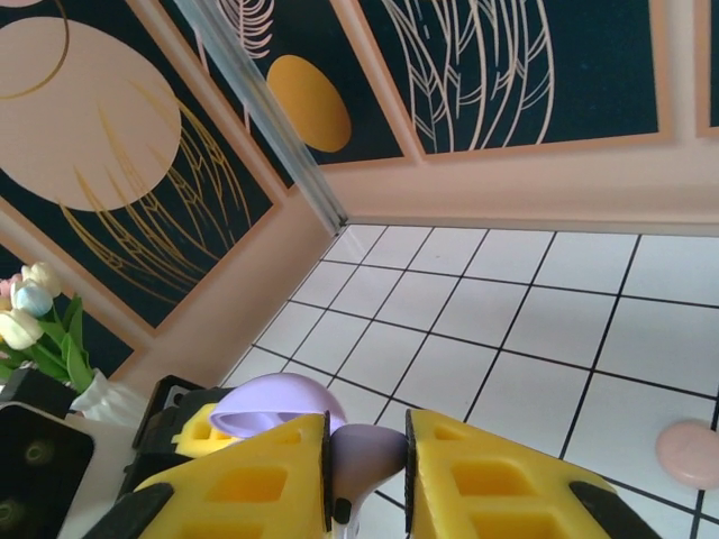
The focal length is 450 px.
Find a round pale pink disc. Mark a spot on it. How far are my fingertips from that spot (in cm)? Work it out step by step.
Where the fingertips would meet: pixel (369, 437), depth ~ 9.3 cm
Round pale pink disc: pixel (691, 450), depth ~ 34.0 cm
Forward = object depth - fingertip depth = 34.0 - 9.3 = 24.7 cm
Right of the fingertips ~ 25.5 cm
Down from the fingertips ~ 10.2 cm
Straight-line distance = sqrt(forward**2 + right**2 + down**2) = sqrt(24.7**2 + 25.5**2 + 10.2**2) = 36.9 cm
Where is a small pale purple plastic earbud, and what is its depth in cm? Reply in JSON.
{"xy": [365, 454], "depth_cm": 9.0}
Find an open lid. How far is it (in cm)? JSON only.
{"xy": [275, 407], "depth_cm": 13.7}
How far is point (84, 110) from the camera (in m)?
0.608
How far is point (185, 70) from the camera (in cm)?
69.8
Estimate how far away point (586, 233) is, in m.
0.569
